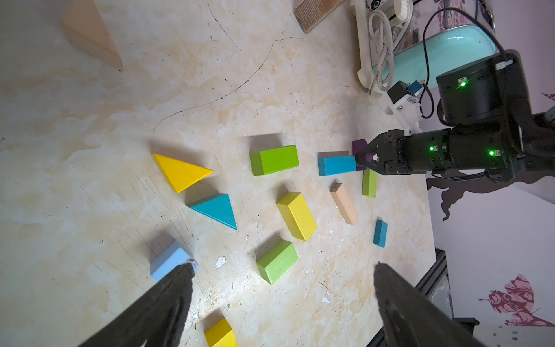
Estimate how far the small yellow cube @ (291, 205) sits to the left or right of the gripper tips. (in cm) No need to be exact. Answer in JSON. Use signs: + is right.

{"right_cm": 2}

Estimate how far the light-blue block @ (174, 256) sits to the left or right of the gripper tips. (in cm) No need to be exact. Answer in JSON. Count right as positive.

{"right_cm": -10}

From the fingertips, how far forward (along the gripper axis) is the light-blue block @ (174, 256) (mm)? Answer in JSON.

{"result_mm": 63}

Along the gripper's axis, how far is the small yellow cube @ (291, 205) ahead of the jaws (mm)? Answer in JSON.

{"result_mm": 152}

